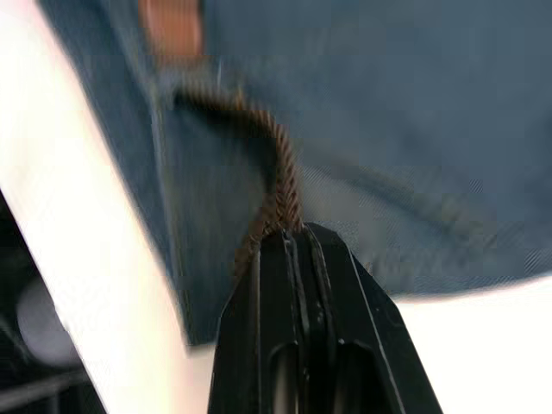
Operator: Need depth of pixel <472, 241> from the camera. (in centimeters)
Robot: 13 centimeters
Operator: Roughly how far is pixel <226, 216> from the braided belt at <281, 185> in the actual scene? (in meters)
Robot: 0.02 meters
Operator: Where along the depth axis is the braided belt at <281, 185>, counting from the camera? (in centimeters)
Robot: 11 centimeters
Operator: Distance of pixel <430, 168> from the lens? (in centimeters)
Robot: 13 centimeters
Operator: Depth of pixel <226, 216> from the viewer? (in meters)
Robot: 0.11 meters
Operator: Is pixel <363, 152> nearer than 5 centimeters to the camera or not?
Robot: no
